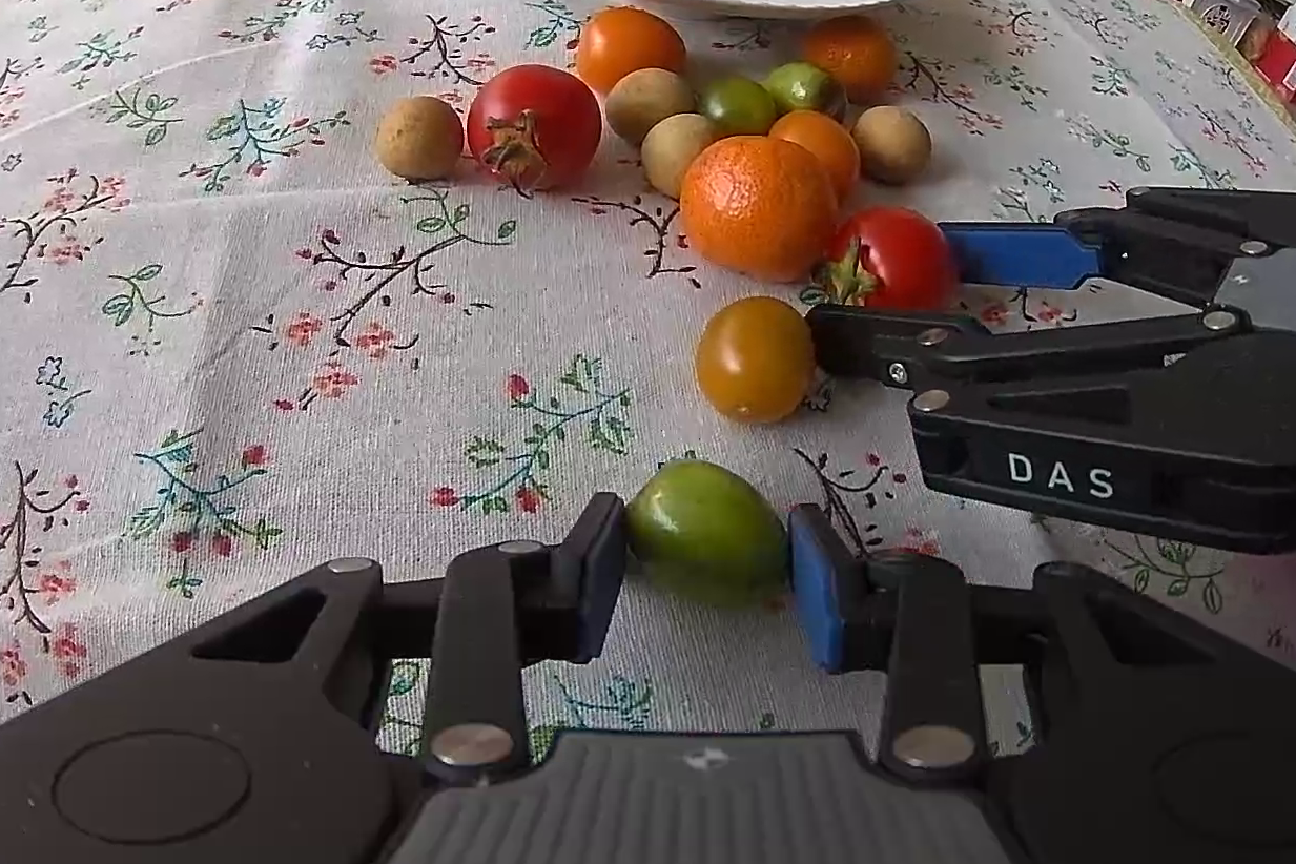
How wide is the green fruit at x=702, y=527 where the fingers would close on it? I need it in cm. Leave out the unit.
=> 3.3
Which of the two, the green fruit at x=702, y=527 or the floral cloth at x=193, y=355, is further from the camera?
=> floral cloth
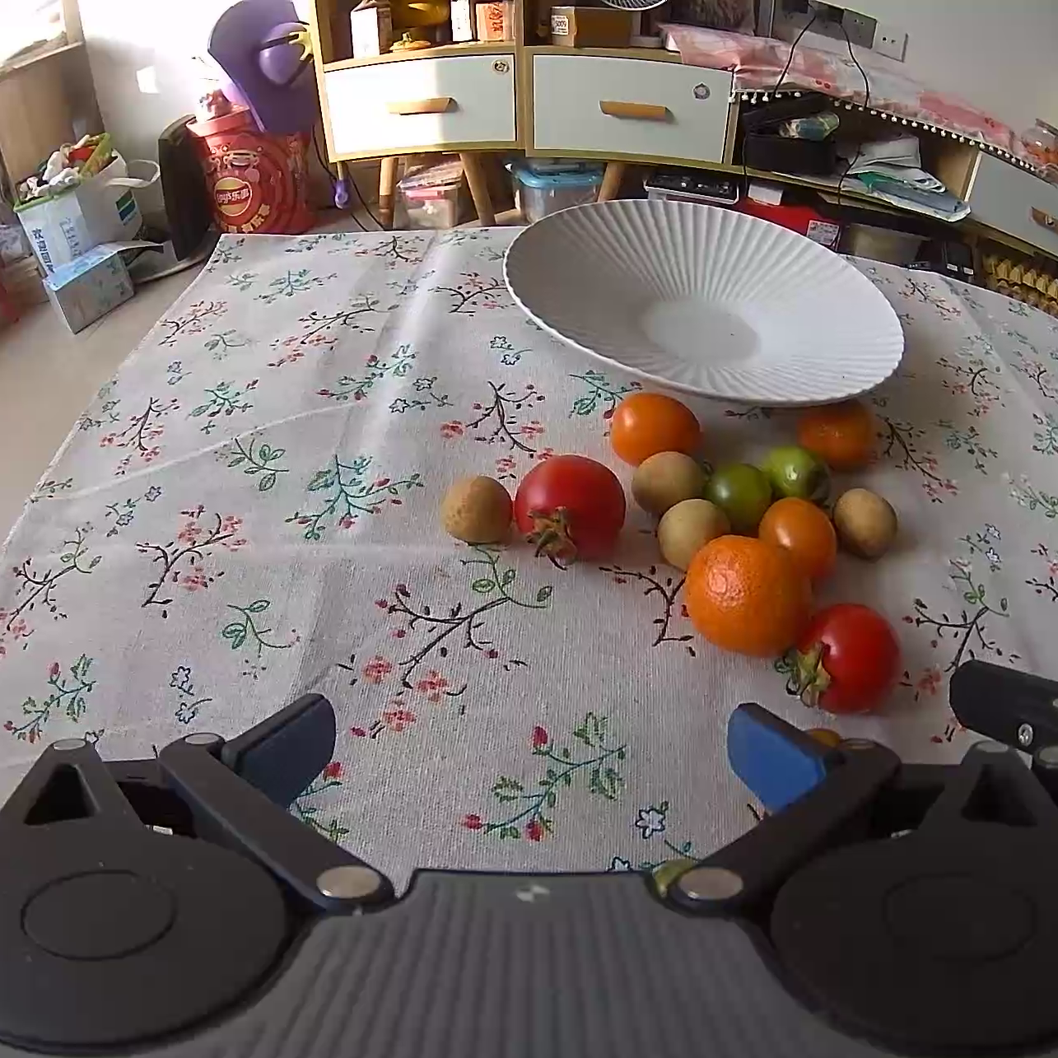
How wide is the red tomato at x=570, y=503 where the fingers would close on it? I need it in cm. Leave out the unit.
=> 3.9
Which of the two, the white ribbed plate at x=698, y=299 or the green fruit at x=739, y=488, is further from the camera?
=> white ribbed plate
